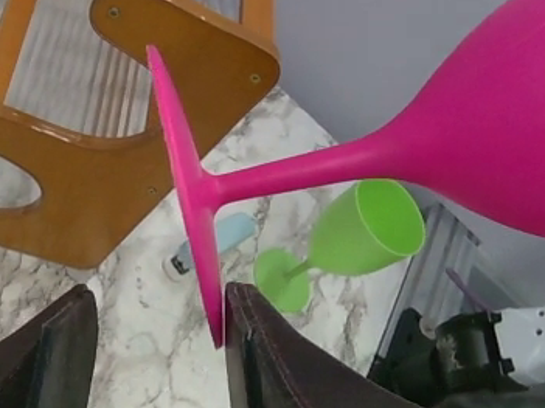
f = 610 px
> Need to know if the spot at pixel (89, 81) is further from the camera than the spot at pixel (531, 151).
yes
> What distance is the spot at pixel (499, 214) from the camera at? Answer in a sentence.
I'd estimate 16.3 cm.
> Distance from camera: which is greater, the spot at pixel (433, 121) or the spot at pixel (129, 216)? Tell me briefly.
The spot at pixel (129, 216), by depth.
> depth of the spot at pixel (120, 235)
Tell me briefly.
Depth: 48.9 cm.
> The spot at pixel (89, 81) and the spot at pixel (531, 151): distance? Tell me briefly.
Looks like 57.9 cm.
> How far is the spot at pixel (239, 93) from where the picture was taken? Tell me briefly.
Depth: 35.5 cm.
